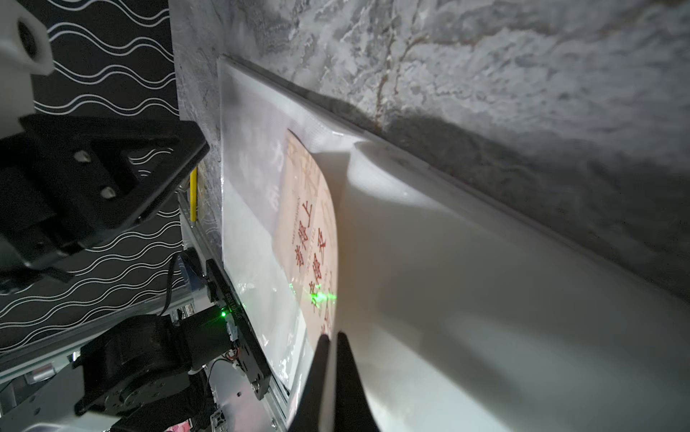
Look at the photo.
Q1. in the picture how much farther away the spot at 272,387 is than the spot at 245,160
Round it. Answer in a sentence.
A1. The spot at 272,387 is farther from the camera than the spot at 245,160 by 4 inches.

Q2. Is it the spot at 230,200 or the spot at 59,290 that's farther from the camera? Answer in a sentence.
A2. Given the spot at 230,200 and the spot at 59,290, the farther one from the lens is the spot at 59,290.

Q3. From where the camera stands, is the spot at 502,80 or the spot at 130,386 closer? Answer in a sentence.
A3. Of the two, the spot at 502,80 and the spot at 130,386, the one nearest the camera is the spot at 502,80.

Q4. Depth of the spot at 72,111 from the viewer? Round it. Answer in a sentence.
A4. The image puts the spot at 72,111 at a depth of 14 inches.

